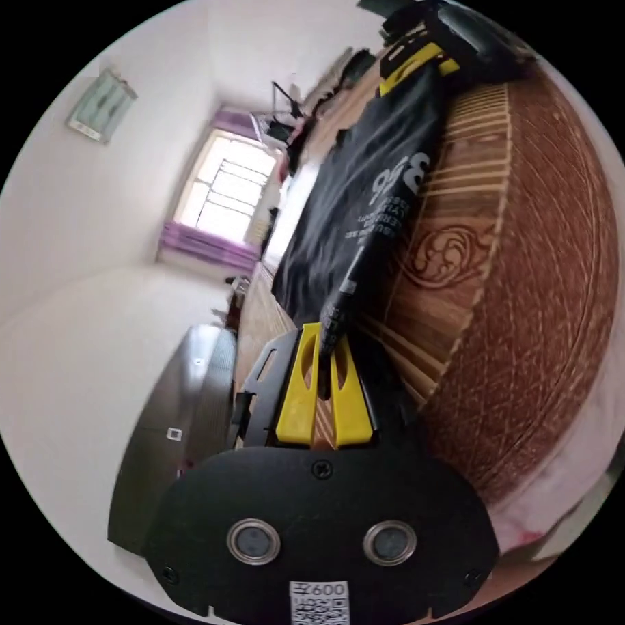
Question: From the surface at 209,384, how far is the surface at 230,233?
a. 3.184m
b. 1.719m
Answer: a

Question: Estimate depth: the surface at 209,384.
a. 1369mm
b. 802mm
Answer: a

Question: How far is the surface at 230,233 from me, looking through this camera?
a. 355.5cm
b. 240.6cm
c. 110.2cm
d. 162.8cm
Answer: a

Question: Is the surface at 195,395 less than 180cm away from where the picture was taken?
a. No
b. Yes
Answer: b

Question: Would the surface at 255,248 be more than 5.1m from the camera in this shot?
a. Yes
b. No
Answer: b

